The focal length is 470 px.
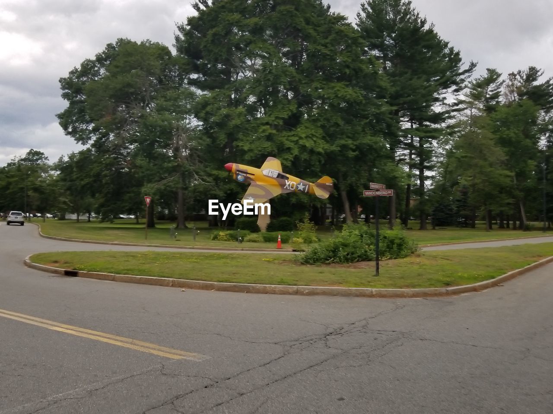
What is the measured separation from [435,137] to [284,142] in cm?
1884

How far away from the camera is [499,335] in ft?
23.2

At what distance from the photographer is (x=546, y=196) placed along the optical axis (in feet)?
188

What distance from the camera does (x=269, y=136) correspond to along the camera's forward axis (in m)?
38.3

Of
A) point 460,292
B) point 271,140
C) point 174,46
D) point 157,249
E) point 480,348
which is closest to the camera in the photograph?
point 480,348

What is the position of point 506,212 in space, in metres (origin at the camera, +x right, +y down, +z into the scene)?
(27.16, 0.64, 54.94)

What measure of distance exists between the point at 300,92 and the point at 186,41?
42.4 feet

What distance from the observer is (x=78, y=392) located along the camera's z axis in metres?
4.62

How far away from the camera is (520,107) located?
182ft

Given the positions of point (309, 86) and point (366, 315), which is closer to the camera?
point (366, 315)

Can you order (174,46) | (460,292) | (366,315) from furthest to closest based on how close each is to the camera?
(174,46) > (460,292) > (366,315)

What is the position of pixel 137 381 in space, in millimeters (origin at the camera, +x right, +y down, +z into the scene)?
(-1468, 1842, 4918)

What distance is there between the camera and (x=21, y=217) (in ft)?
157

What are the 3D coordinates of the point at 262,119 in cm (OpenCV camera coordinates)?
(-119, -721, 3834)

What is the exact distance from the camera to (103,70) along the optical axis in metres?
51.6

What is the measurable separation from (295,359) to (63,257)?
13153mm

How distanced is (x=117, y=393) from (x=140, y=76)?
42.4 meters

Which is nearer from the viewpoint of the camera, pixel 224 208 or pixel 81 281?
pixel 81 281

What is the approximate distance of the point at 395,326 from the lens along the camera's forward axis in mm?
7578

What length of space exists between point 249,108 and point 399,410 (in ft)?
126

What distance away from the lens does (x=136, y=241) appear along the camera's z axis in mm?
27406

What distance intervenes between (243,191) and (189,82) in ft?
48.4

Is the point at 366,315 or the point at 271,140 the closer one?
the point at 366,315
